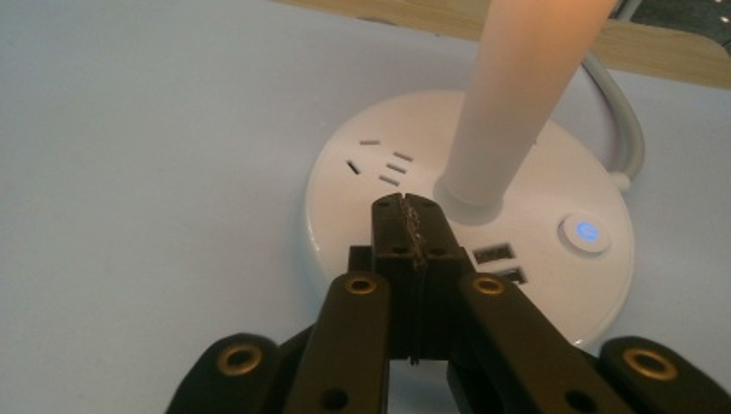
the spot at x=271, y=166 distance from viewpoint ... 18.0 centimeters.
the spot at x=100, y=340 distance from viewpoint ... 13.4 centimeters.
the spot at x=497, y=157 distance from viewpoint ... 10.6 centimeters.
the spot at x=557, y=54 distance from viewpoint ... 7.7 centimeters.
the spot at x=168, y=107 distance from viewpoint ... 19.9 centimeters.
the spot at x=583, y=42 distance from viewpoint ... 7.6 centimeters.
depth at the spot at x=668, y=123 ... 20.8 centimeters.
